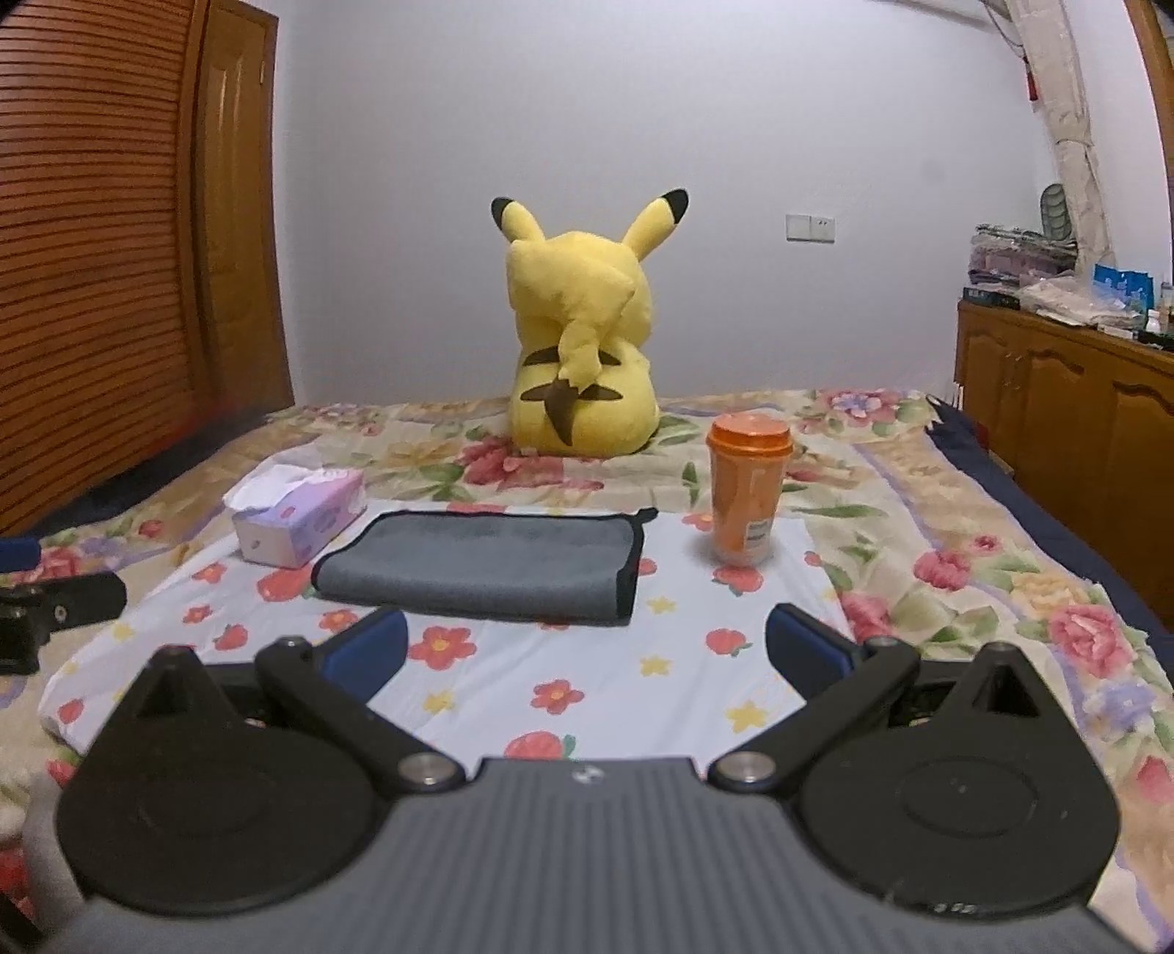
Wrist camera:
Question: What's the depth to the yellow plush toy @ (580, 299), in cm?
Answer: 74.7 centimetres.

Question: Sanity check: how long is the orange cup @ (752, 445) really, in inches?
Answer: 5.8 inches.

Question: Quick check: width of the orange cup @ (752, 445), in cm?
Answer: 6.5 centimetres.

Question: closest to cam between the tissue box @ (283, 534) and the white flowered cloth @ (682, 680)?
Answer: The white flowered cloth.

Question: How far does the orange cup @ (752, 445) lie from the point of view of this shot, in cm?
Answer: 46.4 centimetres.

